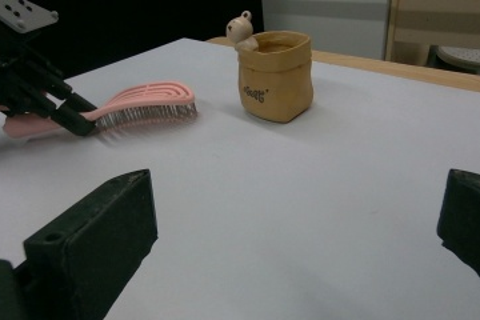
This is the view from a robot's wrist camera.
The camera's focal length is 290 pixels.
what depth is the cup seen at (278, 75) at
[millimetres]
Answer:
~281 millimetres
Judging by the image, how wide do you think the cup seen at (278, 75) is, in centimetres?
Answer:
~7.4 centimetres
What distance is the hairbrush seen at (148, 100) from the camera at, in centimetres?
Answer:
~32.0 centimetres
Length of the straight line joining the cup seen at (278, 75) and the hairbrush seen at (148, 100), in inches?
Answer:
~5.8 inches
